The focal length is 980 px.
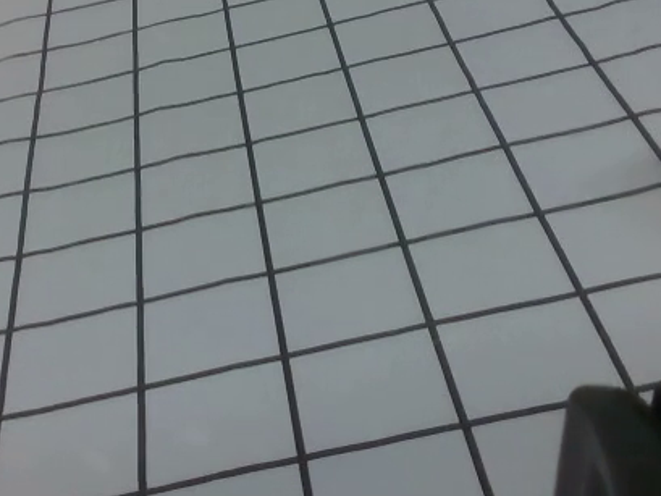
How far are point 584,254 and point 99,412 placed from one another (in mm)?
167

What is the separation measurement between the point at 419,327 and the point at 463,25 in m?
0.18

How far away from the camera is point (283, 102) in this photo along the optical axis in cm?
42.8

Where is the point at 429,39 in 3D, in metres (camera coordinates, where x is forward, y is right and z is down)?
(0.447, 0.045, -0.095)

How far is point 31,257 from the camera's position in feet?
1.23

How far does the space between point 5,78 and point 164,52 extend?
0.08 m

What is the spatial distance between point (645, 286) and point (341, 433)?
10.8 centimetres

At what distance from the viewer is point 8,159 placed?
427mm

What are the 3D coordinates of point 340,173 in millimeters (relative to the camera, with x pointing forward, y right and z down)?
(386, 4, -29)

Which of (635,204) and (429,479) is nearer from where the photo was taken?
(429,479)

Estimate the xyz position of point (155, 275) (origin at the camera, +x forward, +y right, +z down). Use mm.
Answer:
(358, -64, 10)

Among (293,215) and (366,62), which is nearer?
(293,215)

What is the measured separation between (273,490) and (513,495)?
0.07 meters

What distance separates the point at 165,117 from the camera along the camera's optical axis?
433 millimetres

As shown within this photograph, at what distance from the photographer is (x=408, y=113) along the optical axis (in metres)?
0.41

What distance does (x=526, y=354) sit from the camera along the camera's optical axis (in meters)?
0.31

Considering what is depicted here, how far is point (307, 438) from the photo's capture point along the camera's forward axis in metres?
0.30

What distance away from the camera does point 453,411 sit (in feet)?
0.98

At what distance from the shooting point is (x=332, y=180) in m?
0.38

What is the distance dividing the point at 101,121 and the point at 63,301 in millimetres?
113

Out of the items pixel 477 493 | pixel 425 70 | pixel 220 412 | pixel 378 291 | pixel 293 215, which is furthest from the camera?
pixel 425 70

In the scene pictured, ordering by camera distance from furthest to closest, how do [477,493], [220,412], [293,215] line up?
1. [293,215]
2. [220,412]
3. [477,493]

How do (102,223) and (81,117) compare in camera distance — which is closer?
(102,223)
